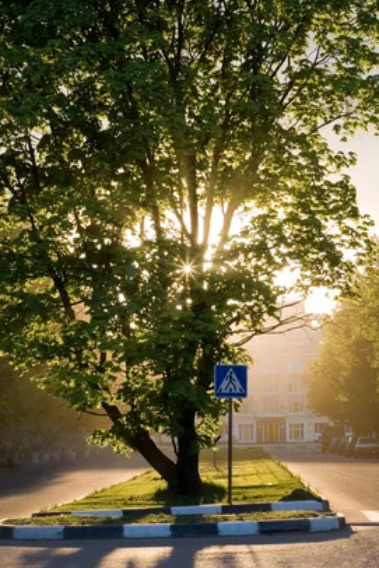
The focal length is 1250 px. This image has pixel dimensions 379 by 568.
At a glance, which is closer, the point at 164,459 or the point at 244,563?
the point at 244,563

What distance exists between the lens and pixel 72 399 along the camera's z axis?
2334 centimetres

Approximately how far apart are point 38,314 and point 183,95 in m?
5.31

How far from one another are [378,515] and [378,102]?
30.2ft

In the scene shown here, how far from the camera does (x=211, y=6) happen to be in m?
25.3

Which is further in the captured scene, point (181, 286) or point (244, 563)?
point (181, 286)

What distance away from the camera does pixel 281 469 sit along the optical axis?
43769 mm

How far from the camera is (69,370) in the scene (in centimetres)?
2331

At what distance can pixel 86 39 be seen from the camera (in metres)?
25.4

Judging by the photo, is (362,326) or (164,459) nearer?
(164,459)

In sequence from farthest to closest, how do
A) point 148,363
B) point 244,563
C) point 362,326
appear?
point 362,326, point 148,363, point 244,563

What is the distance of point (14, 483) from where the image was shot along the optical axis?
152 feet

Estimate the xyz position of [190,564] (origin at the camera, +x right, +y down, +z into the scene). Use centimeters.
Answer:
(1, 305, 1362)

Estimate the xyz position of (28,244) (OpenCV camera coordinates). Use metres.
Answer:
(-3.20, -0.79, 24.75)

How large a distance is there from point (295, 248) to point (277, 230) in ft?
2.95

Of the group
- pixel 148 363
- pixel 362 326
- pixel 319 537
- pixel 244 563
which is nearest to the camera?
pixel 244 563

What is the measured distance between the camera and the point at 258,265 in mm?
24056

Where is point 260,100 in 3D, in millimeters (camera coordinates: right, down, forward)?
(1431, -3690, 25053)

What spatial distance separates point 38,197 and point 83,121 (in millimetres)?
1843

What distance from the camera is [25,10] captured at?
24940 mm

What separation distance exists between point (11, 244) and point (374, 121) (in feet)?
26.7

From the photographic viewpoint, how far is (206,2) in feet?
81.5

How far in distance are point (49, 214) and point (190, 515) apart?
285 inches
